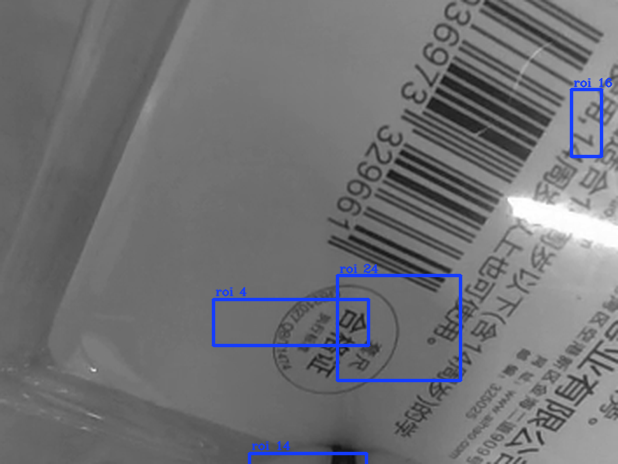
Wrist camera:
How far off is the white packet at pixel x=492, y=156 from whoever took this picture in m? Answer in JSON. {"estimate_m": 0.082}
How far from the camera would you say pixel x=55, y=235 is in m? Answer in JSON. {"estimate_m": 0.081}
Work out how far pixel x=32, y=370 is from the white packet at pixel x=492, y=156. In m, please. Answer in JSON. {"estimate_m": 0.062}
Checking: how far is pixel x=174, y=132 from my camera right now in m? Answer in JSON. {"estimate_m": 0.080}
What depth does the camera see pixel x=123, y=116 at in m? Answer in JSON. {"estimate_m": 0.079}
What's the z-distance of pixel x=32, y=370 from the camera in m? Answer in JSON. {"estimate_m": 0.085}
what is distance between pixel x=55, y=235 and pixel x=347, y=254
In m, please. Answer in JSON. {"estimate_m": 0.035}
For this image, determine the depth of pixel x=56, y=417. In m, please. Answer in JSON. {"estimate_m": 0.087}
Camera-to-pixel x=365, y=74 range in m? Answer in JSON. {"estimate_m": 0.080}
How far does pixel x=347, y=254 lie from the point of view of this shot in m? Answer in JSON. {"estimate_m": 0.085}
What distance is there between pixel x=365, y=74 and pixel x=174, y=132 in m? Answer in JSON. {"estimate_m": 0.023}
